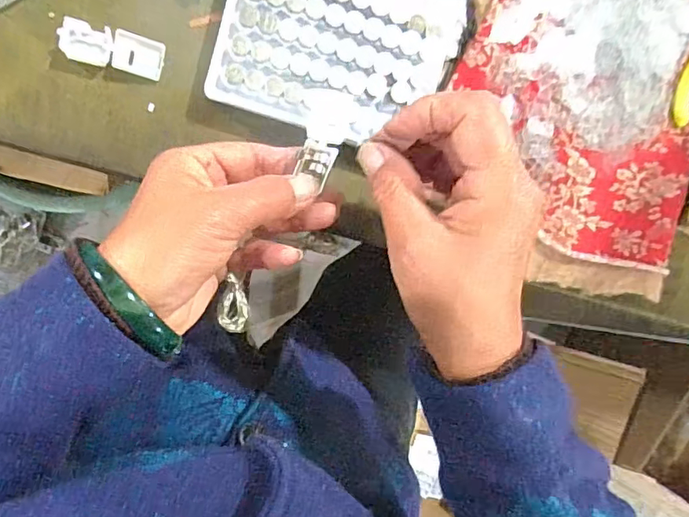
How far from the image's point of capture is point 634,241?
36.6 centimetres

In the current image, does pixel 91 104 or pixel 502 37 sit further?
pixel 502 37

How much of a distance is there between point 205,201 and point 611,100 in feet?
0.87

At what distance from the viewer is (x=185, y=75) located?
0.30m

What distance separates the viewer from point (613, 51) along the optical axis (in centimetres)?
36.3

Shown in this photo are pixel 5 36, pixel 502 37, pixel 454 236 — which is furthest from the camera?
pixel 502 37

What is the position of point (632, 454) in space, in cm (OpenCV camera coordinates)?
(46.4, 33.0, 90.2)

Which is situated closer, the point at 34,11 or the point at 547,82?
the point at 34,11

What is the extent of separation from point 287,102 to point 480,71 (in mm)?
119

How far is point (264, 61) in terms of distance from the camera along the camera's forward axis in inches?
11.75

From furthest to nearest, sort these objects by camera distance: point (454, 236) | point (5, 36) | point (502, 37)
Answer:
point (502, 37) > point (5, 36) > point (454, 236)

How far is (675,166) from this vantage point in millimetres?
375

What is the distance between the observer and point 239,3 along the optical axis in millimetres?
295

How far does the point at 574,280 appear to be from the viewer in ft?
1.18

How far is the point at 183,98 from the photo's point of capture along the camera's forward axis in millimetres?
299

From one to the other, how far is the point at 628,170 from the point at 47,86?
0.36 metres

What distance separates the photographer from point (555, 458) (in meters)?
0.25

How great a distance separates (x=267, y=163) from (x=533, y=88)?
176 millimetres

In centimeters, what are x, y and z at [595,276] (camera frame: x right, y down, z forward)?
(15.6, 1.5, 36.1)

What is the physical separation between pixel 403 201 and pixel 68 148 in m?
0.19

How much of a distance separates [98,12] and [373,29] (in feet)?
0.51

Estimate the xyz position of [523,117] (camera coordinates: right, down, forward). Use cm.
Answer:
(10.4, -8.3, 34.8)

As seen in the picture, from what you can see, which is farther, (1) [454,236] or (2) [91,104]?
(2) [91,104]
